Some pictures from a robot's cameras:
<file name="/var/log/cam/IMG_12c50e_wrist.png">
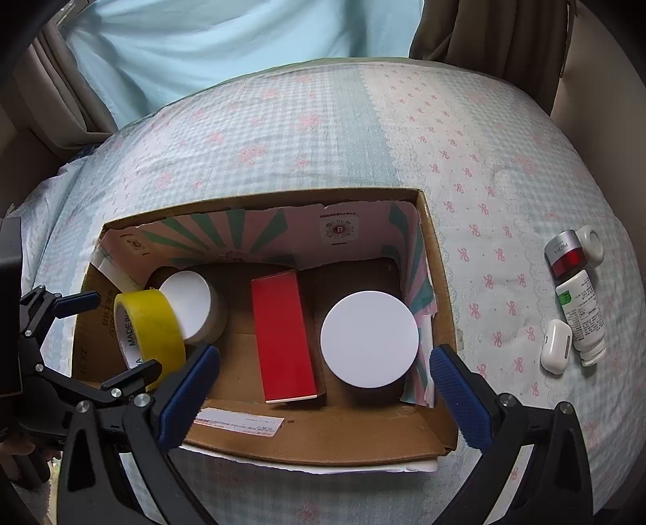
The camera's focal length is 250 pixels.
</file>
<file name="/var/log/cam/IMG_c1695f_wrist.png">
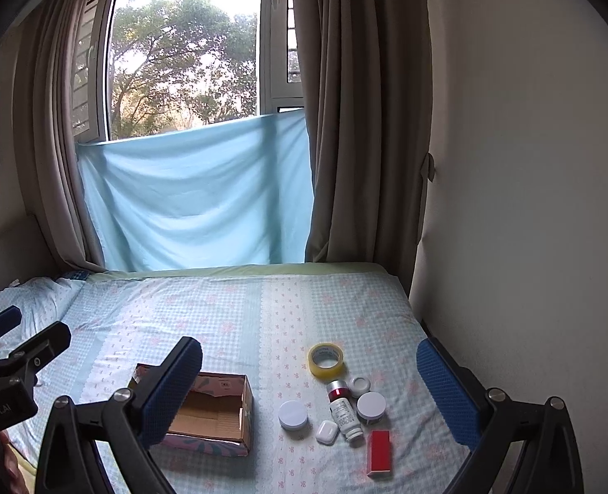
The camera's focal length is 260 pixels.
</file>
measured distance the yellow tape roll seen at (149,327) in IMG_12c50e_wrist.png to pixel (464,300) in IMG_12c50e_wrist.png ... 11.3 in.
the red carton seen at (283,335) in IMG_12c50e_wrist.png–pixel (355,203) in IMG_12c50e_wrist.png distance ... 4.4 in.
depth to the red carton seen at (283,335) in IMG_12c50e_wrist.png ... 7.2 in.
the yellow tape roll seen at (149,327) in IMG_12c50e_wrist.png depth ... 6.4 in.
